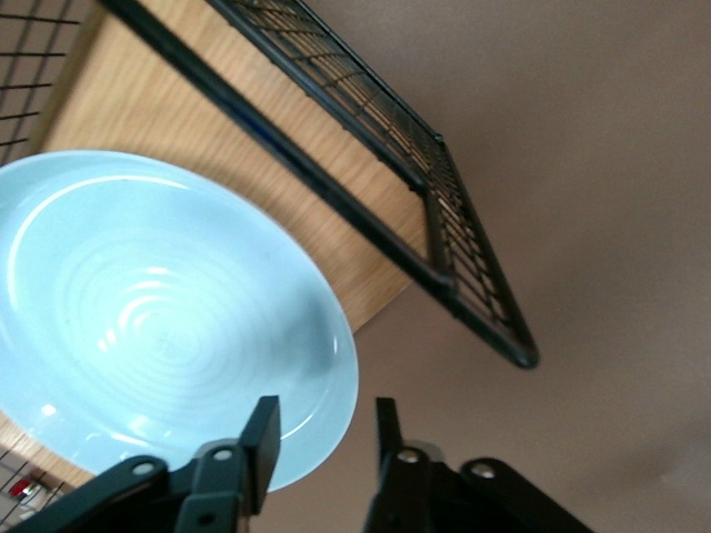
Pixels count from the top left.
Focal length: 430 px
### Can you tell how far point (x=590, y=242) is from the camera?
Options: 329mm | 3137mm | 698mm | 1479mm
329mm

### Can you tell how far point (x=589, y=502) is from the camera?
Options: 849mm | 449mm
449mm

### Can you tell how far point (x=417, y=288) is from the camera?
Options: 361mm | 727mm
361mm

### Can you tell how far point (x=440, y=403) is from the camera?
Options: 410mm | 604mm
410mm

